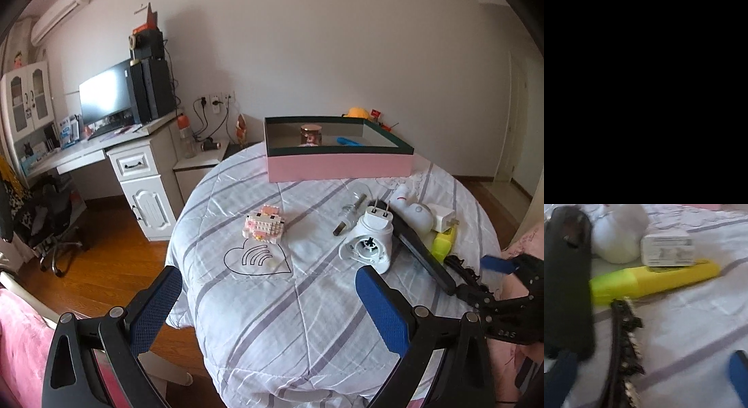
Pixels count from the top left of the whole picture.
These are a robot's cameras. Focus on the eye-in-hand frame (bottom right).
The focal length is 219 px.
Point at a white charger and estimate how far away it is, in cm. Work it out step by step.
Pixel: (668, 247)
Edges: (641, 247), (694, 247)
Size in pixels = 694 − 641 = 53 px
Physical size ≈ 3.9 cm
Depth = focal length × physical size ÷ size in pixels = 219 × 3.9 ÷ 53 = 16.1 cm
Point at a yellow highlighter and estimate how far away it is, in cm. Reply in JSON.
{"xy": [656, 279], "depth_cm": 15.3}
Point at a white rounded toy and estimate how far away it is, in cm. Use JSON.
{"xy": [620, 229], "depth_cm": 16.0}
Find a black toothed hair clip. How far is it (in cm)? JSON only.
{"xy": [622, 364], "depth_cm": 11.0}
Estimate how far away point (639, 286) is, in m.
0.148
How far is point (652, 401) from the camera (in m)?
0.101
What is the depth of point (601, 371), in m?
0.113
